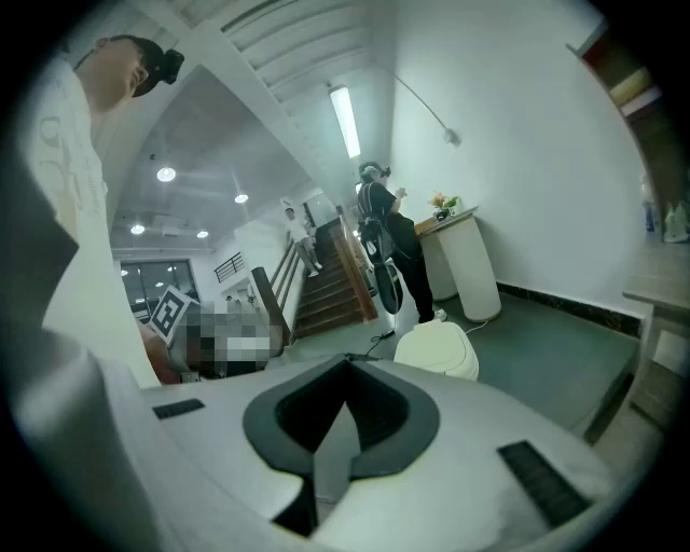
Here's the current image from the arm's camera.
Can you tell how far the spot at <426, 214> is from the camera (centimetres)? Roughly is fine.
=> 224 cm
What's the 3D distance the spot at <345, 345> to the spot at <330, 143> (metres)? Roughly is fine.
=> 3.05 m
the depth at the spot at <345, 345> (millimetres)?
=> 1712 mm
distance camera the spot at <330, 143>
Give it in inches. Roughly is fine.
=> 91 in
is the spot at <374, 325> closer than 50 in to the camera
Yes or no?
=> No
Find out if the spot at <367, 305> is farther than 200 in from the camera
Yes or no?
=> No
